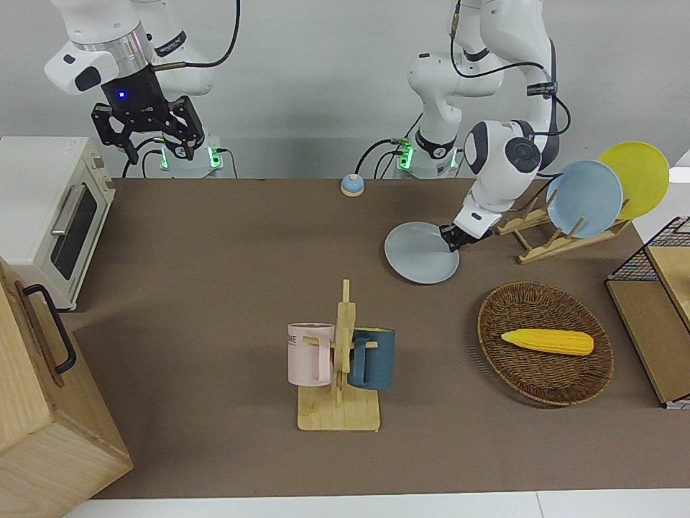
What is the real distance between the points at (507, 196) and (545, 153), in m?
0.131
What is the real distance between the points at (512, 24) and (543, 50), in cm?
8.2
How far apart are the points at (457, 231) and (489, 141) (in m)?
0.229
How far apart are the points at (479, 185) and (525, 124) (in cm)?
15.1
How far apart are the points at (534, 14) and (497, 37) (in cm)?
7.0
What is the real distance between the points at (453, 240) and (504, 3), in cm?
49.7
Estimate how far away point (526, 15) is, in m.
0.804
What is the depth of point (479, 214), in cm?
90.5
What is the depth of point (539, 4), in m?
0.807
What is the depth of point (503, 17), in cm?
81.1
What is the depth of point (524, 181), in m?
0.814
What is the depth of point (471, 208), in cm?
91.0
